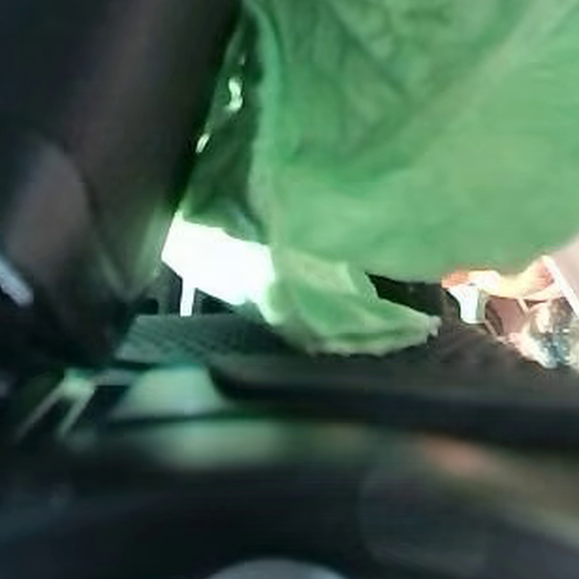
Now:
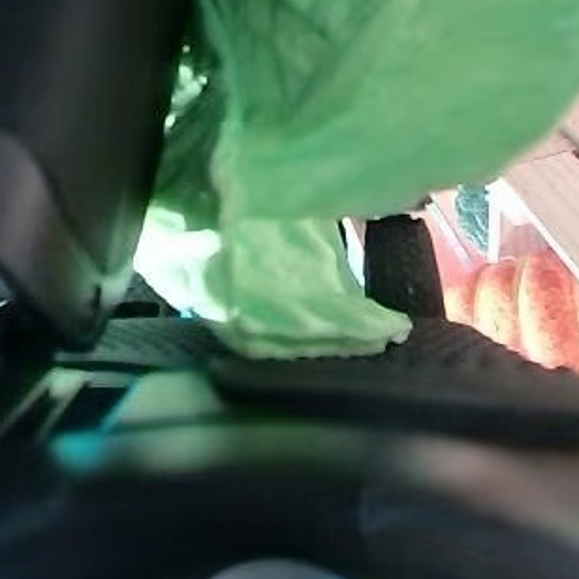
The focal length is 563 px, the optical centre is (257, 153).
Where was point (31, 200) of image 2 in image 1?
moved
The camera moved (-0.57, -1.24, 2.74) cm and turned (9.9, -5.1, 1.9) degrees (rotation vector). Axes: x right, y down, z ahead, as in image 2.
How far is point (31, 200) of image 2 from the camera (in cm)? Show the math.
In image 1: it moved, so can't triangulate
Depth ≈ 5.2 cm
